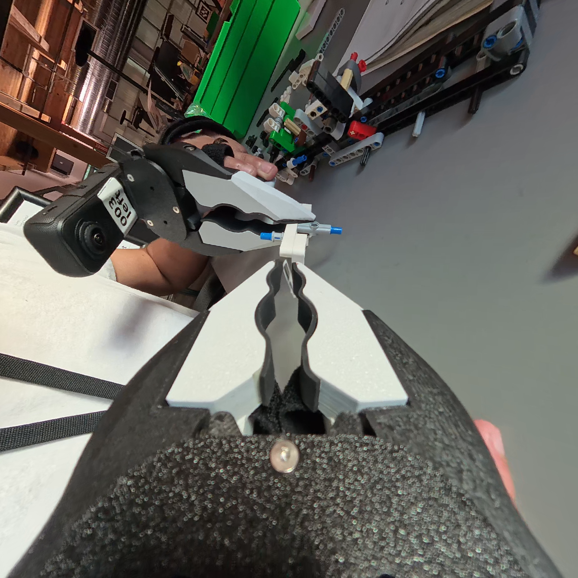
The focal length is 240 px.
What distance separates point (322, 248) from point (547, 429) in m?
0.16

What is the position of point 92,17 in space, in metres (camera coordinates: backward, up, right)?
(-4.372, 4.893, -3.536)

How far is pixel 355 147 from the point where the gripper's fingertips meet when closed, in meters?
0.13

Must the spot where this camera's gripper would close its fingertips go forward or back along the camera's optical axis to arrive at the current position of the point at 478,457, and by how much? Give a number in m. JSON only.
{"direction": "back", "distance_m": 0.100}

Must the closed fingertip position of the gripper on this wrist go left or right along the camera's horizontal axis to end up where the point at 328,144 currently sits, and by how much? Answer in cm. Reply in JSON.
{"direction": "right", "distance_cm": 3.6}

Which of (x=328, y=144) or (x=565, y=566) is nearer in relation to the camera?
(x=565, y=566)

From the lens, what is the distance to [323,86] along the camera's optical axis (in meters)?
0.16

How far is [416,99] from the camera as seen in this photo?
168 millimetres

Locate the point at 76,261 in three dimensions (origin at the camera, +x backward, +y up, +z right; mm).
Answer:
(-157, 18, -138)

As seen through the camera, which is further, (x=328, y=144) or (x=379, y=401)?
(x=328, y=144)

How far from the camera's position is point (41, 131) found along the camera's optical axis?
2.74 metres

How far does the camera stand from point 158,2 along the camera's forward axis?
4.58 meters

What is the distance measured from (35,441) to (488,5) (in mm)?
400

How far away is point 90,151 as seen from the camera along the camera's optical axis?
2.98 m

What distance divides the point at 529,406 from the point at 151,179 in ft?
0.83

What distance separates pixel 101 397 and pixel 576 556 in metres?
0.27

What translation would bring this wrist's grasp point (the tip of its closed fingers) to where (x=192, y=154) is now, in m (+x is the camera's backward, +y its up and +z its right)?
(-0.014, 0.077, -0.065)

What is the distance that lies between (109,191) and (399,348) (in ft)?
0.74

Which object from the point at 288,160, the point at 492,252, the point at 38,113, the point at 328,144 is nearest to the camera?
the point at 492,252

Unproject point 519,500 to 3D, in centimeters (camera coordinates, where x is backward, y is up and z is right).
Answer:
(-8.5, -7.4, 8.1)

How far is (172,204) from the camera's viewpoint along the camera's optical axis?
7.78 inches

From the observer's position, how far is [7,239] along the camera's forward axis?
25.7 cm

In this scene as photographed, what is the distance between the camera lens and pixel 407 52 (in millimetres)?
197

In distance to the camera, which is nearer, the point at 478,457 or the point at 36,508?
the point at 478,457

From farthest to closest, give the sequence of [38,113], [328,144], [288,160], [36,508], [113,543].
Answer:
[38,113] → [288,160] → [328,144] → [36,508] → [113,543]

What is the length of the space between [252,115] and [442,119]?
0.47m

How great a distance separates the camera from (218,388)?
2.63 inches
